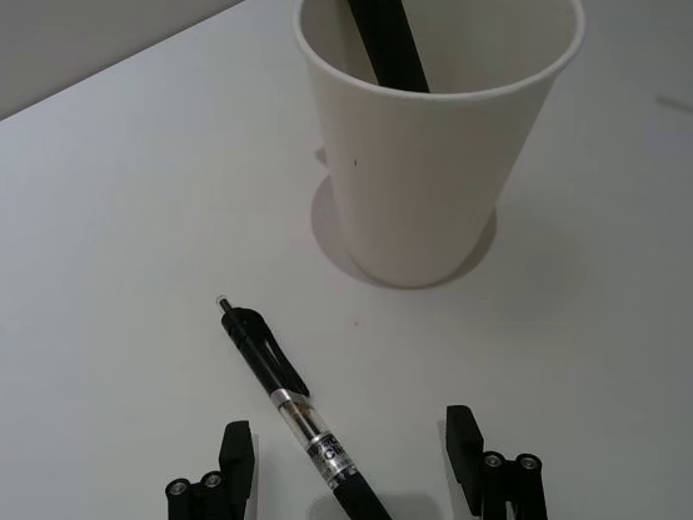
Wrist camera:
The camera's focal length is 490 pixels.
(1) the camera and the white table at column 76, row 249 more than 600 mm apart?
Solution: no
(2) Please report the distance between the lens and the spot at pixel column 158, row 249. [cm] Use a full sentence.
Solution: The spot at pixel column 158, row 249 appears at a camera distance of 23.7 cm.
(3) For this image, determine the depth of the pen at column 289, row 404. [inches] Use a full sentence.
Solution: The pen at column 289, row 404 is at a depth of 7.4 in.
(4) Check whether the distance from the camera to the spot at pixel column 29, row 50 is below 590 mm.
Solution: yes
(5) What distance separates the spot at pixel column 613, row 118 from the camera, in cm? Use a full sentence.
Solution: Seen from the camera, the spot at pixel column 613, row 118 lies at a depth of 30.9 cm.
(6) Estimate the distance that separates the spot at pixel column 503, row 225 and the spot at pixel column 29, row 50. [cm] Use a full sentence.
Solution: The actual distance between the spot at pixel column 503, row 225 and the spot at pixel column 29, row 50 is close to 29.6 cm.
